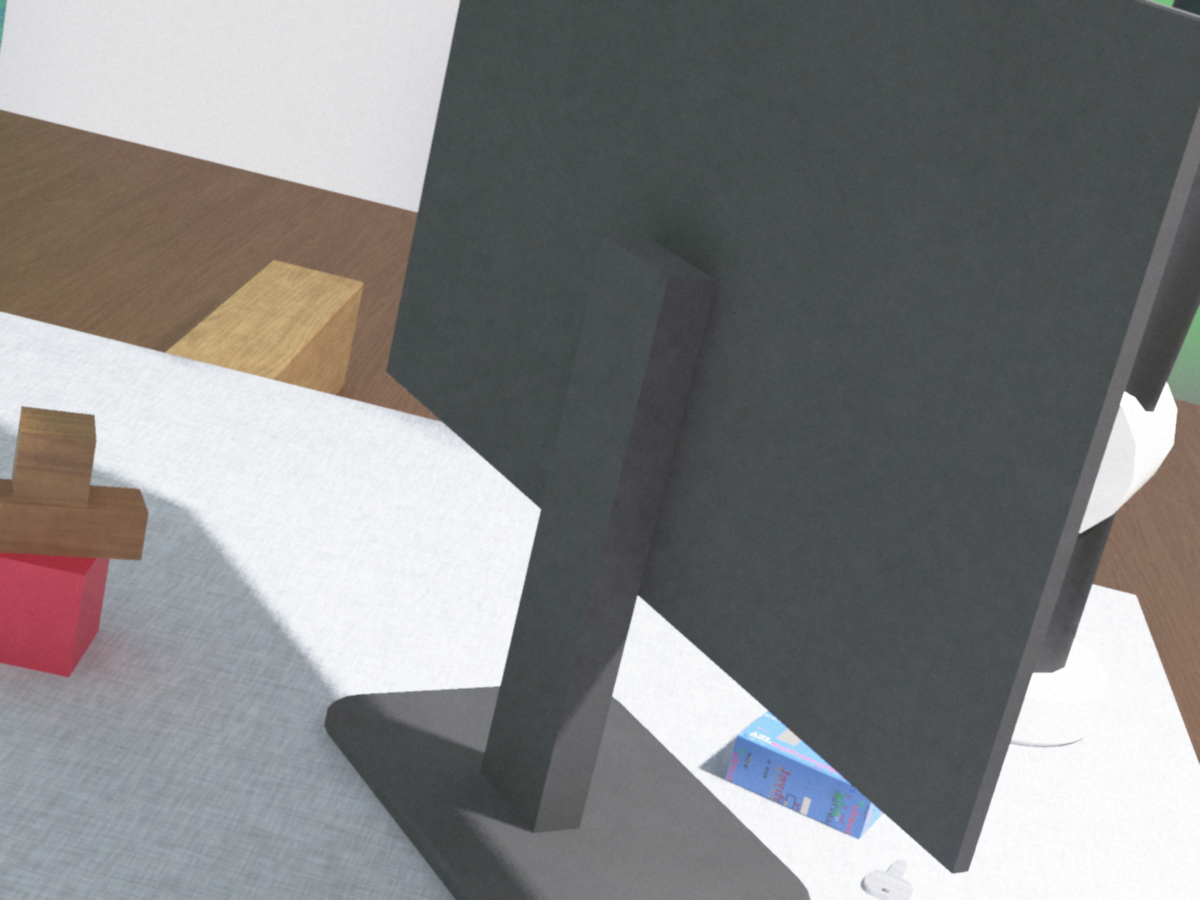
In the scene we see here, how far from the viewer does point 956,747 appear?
2.435ft

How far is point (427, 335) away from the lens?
1.095 meters

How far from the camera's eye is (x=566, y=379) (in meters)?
0.974

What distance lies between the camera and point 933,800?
75.2 centimetres

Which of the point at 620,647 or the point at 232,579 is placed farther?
the point at 232,579

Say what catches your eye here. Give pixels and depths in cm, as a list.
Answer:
- cube [54, 457]: 98.1 cm

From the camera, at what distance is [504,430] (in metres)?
1.023

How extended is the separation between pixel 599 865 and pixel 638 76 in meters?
0.357

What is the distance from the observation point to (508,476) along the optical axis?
101.9 cm

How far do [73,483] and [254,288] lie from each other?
8.794 feet

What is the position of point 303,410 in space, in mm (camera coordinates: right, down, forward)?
(-207, -28, 1433)

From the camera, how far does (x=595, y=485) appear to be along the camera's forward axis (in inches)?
35.48

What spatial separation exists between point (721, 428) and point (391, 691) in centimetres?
28.8

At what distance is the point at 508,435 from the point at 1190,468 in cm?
389.8

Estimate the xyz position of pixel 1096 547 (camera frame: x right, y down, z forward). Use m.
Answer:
(0.284, 0.056, 1.172)

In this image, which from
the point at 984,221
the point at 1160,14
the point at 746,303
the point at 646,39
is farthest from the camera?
the point at 646,39

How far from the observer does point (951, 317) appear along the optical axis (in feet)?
2.451

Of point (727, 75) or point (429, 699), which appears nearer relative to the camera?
point (727, 75)
